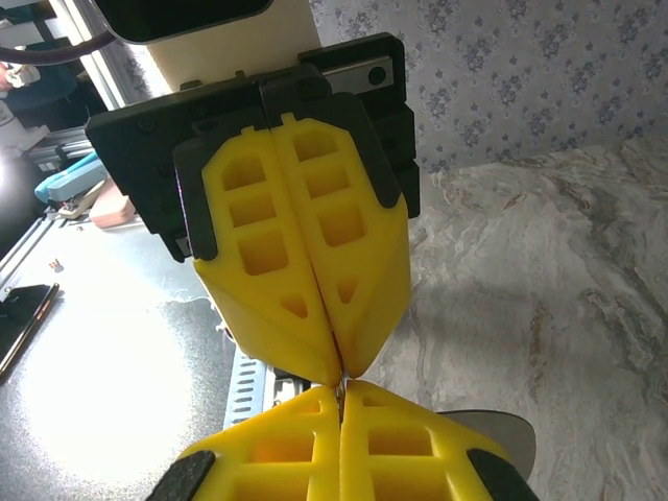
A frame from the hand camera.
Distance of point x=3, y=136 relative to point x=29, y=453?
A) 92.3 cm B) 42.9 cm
A
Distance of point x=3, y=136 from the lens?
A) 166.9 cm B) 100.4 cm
B
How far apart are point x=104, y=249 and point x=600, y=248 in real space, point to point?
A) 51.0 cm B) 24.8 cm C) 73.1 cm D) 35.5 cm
C
